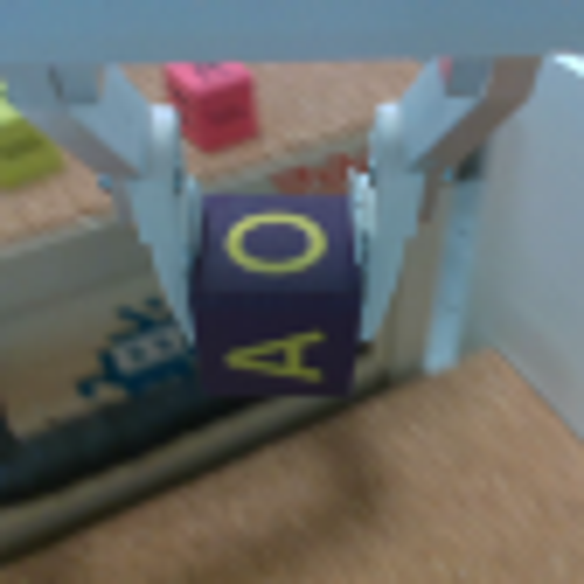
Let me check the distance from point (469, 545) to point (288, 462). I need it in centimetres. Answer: 12.7cm
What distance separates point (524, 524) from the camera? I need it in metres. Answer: 0.465m
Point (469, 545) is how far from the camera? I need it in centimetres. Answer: 45.6cm
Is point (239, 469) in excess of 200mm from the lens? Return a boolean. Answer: True
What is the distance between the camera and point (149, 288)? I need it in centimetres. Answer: 38.8cm
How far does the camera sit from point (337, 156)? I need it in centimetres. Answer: 39.0cm
